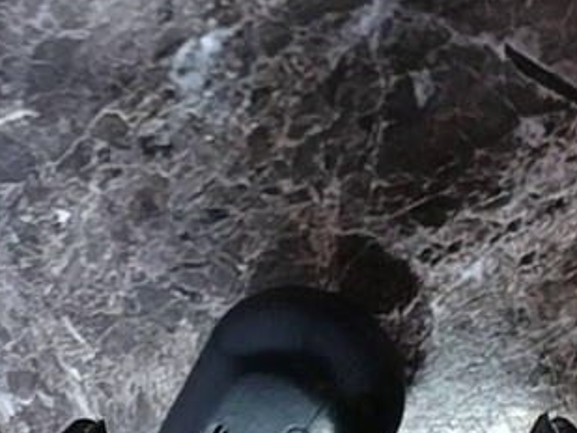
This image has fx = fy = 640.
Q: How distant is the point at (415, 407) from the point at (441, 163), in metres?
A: 0.050 m.
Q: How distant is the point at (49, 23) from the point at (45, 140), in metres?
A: 0.029 m.
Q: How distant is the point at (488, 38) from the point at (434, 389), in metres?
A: 0.067 m.
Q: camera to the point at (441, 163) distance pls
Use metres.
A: 0.110 m.
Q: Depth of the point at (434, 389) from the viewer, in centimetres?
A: 12.1 cm.
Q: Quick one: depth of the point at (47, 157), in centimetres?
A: 15.1 cm.
